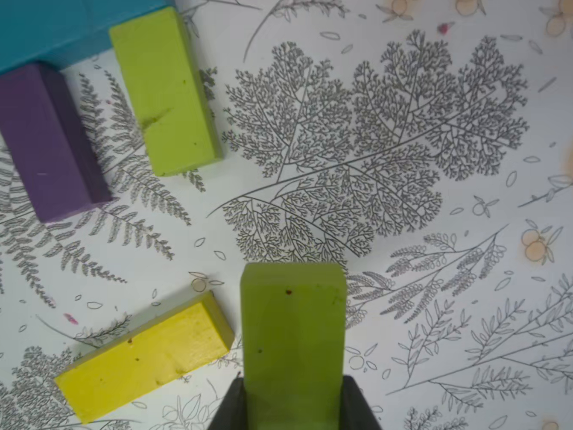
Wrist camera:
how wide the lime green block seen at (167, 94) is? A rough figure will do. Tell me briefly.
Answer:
Best guess: 3 centimeters.
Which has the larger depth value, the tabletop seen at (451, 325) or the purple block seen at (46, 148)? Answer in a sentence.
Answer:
The tabletop is more distant.
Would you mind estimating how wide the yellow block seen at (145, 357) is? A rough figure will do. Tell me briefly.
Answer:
3 centimeters or so.
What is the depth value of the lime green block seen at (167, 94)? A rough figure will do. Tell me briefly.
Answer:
Close to 12 centimeters.
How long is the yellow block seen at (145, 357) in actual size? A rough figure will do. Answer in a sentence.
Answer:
It measures roughly 9 centimeters.
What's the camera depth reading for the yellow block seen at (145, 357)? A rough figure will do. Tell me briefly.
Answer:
Depth: 15 centimeters.
